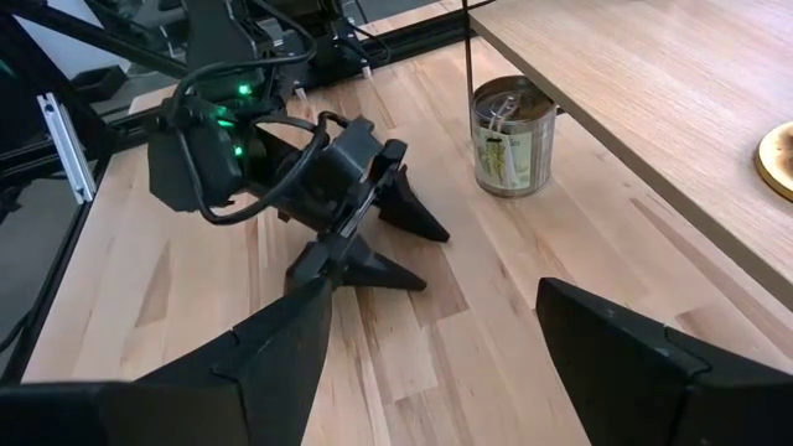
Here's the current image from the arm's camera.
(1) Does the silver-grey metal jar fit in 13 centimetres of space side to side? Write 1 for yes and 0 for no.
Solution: 1
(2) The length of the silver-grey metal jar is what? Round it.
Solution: around 11 centimetres
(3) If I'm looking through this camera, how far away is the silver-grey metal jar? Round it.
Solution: around 35 centimetres
